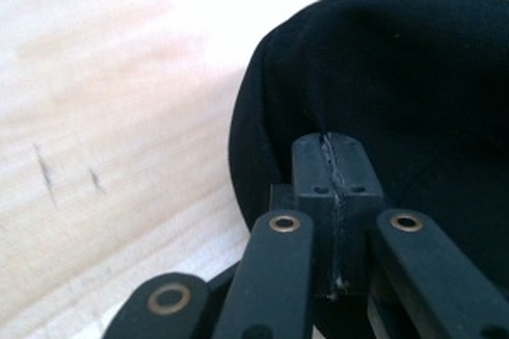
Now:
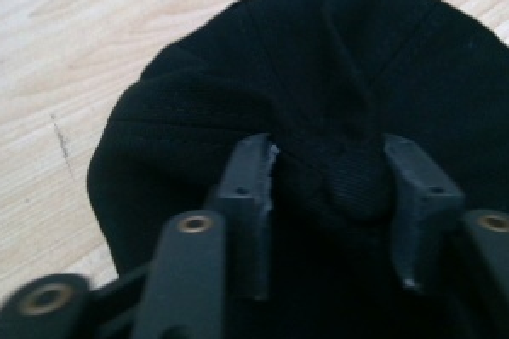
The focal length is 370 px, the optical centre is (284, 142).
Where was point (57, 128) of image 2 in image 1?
[40, 158]
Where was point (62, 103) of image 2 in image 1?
[47, 134]
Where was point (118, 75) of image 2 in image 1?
[105, 109]
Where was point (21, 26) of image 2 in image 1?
[7, 62]
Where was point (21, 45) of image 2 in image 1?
[6, 79]
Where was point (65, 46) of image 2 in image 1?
[53, 82]
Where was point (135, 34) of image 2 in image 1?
[124, 74]
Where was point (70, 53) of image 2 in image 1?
[58, 88]
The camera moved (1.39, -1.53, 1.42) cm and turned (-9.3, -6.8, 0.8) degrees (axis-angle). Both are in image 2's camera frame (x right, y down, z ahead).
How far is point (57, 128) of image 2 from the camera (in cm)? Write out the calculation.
Same point in image 1: (40, 158)
Lens distortion: small
With the camera's turn undone = (40, 158) rotated by (9.3, 6.8, -0.8) degrees = (97, 102)
Disparity in x = 97 - 57 = 40 px
Pixels from centre = 97 - 284 = -187 px
Depth = (focal length * move right - pixels from centre * move ahead) / disparity = (370 * 1.39 - (-187) * 1.42) / 40 = (514.3 - (-265.54)) / 40 = 779.84 / 40 = 19.5 cm
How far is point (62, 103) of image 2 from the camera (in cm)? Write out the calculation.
Same point in image 1: (47, 134)
Lens distortion: small
With the camera's turn undone = (47, 134) rotated by (9.3, 6.8, -0.8) degrees = (101, 79)
Disparity in x = 101 - 62 = 39 px
Pixels from centre = 101 - 284 = -183 px
Depth = (focal length * move right - pixels from centre * move ahead) / disparity = (370 * 1.39 - (-183) * 1.42) / 39 = (514.3 - (-259.86)) / 39 = 774.16 / 39 = 19.9 cm
